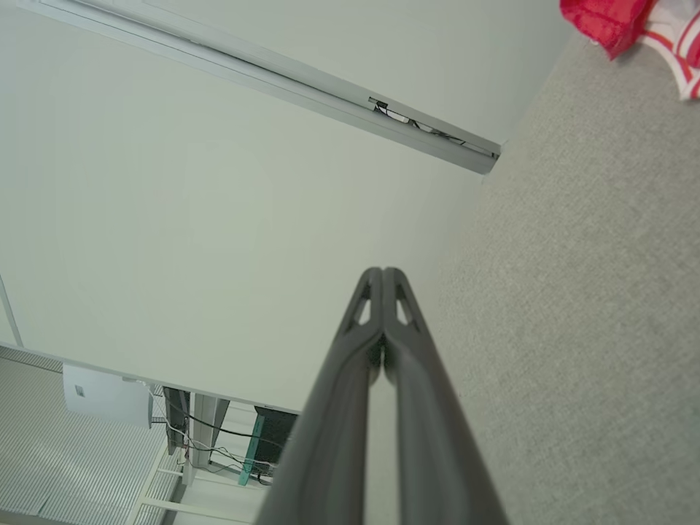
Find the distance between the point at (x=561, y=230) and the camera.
I'd say 22.6 centimeters.
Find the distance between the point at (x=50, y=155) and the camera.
I'd say 76.0 centimeters.
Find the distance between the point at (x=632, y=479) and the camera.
I'd say 14.0 centimeters.
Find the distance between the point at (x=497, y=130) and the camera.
I'd say 63.5 centimeters.
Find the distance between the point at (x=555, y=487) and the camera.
I'd say 17.7 centimeters.
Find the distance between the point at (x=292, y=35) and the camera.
I'd say 58.2 centimeters.
